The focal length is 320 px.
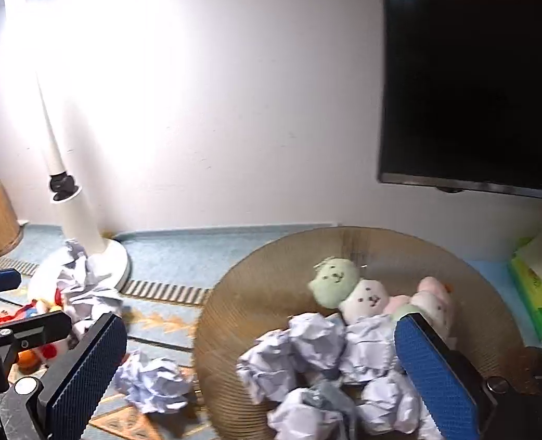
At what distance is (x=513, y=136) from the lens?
0.169 m

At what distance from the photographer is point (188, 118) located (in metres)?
0.328

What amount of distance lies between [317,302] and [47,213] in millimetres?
459

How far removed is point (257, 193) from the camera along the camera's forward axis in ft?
1.197

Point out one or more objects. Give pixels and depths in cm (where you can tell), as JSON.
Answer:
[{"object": "woven basket", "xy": [255, 271], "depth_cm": 27.2}, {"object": "green tissue pack", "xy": [541, 271]}, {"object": "dark monitor", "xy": [515, 37]}]

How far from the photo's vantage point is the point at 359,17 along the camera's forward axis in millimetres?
244

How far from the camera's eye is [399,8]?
14.5 centimetres

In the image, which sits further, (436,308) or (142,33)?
(142,33)

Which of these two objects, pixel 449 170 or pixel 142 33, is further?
pixel 142 33

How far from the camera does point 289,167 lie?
0.341 metres

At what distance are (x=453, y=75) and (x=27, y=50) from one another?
48.1 cm

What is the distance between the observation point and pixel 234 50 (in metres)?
0.282

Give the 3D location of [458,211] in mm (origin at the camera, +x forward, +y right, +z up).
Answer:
(328, 218, 10)

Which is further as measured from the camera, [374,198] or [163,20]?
[374,198]

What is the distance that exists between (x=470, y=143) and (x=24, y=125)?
54.1 centimetres

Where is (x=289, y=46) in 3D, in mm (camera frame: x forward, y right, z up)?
(272, 18, 164)

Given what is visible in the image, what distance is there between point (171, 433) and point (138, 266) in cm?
21.4

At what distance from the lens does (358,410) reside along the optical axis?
0.568ft
